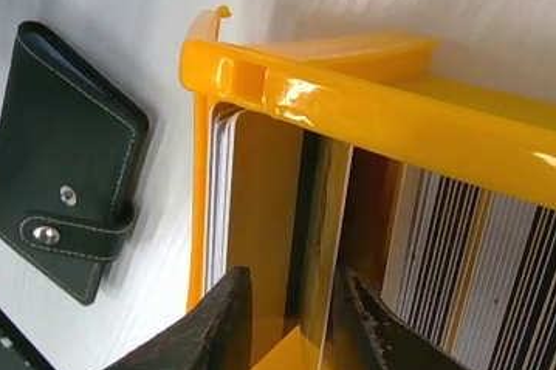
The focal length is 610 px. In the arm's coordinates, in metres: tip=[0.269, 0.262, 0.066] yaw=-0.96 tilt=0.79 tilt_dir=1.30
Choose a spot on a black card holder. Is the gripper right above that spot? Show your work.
Black card holder: pixel (72, 135)
Spot straight below the gripper: (323, 258)
Offset right in the image ≈ -0.133 m
Offset up in the image ≈ 0.014 m
Image right, in the arm's axes = (cos(yaw), sin(yaw)) = (cos(-0.96), sin(-0.96)) = (0.574, -0.819)
Image up, in the arm's axes = (-sin(yaw), cos(yaw)) = (0.819, 0.574)
Move = offset right * image right + offset up * image up = -0.133 * (0.574, -0.819) + 0.014 * (0.819, 0.574) = (-0.065, 0.117) m
Target = tip + move = (0.269, 0.262) + (-0.065, 0.117) = (0.204, 0.379) m
Length of the move = sqrt((-0.065)^2 + 0.117^2) = 0.134 m
Lined up (within 0.02 m)? 0.134 >= 0.02, so no
